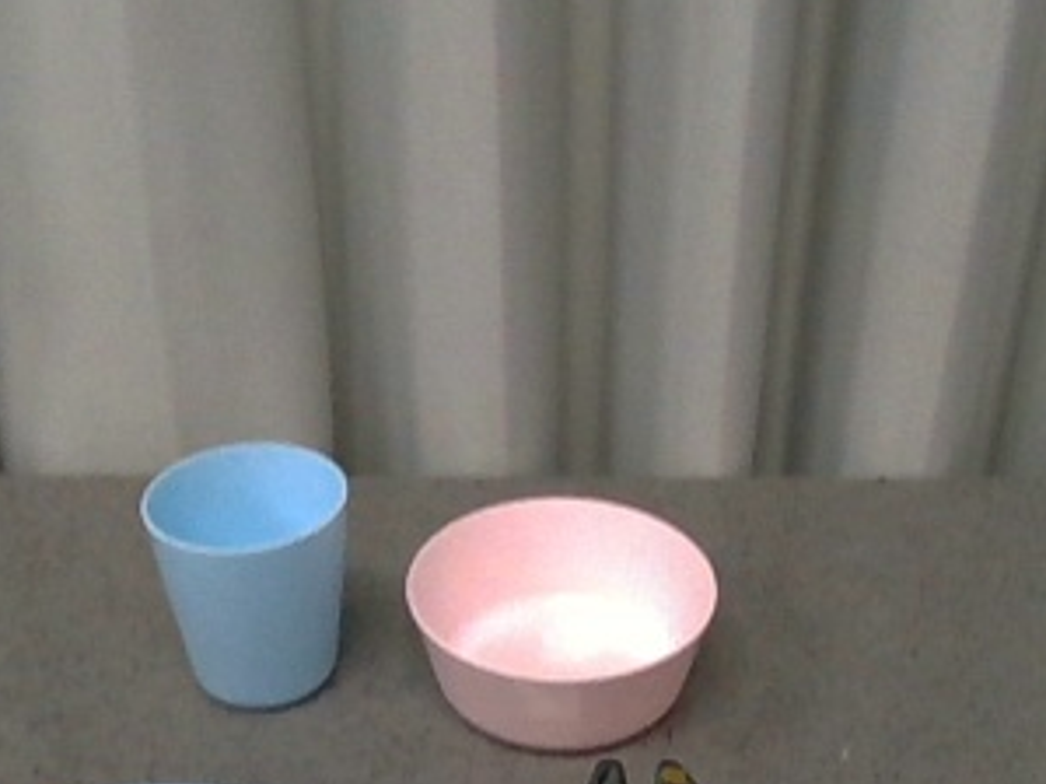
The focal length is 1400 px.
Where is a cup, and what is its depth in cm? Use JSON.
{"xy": [250, 516], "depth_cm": 56.7}
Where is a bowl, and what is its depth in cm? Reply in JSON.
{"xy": [561, 607], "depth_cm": 59.3}
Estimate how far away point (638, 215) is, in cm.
66.6
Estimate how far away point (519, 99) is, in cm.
61.9
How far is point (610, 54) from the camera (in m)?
0.636
